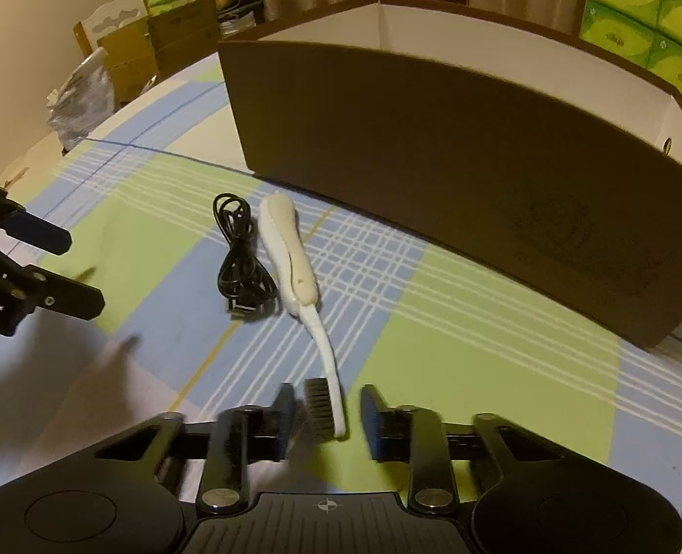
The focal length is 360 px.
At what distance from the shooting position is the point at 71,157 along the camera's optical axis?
1.229 ft

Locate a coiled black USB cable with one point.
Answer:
(241, 266)

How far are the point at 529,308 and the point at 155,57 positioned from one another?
1242 mm

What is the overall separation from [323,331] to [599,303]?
0.168m

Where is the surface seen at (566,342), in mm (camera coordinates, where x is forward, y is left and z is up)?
(184, -135, -36)

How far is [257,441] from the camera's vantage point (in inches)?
3.40

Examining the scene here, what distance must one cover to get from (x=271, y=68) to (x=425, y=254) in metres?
0.155

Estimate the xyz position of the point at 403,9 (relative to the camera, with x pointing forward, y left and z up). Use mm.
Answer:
(327, -73, 306)

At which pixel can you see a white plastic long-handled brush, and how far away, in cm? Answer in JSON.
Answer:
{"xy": [301, 280], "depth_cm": 20.3}

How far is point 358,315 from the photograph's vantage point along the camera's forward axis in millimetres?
204

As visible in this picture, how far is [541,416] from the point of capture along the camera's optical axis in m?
0.158

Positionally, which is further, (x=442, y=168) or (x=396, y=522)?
(x=442, y=168)

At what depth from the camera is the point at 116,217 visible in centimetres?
27.6

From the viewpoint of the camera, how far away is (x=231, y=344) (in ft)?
0.634

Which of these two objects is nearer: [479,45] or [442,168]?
[442,168]

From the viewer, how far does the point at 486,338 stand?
190 millimetres

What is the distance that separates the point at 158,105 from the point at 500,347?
0.508 metres

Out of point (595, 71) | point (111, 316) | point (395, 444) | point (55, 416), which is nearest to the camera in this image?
point (395, 444)

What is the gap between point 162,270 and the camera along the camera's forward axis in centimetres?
23.3
